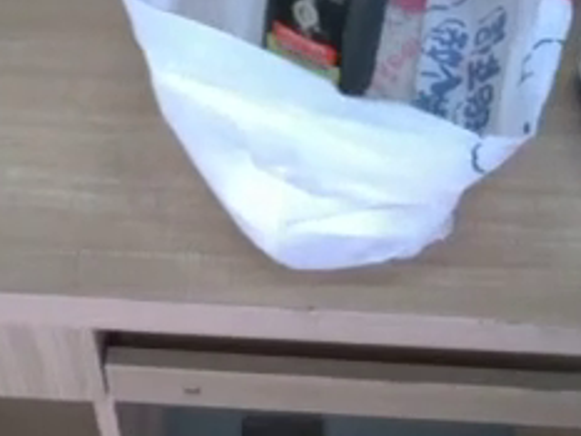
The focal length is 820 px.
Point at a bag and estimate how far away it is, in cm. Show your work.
Pixel: (337, 173)
Edges: (148, 59), (559, 59)
Apparent size = 559 - 148 = 411 px
Actual size: about 20.9 cm
Distance from the camera = focal length * actual size / apparent size = 820 * 20.9 / 411 = 41.7 cm
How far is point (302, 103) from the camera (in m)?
0.378
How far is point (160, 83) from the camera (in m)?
0.400
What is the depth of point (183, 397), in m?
0.539
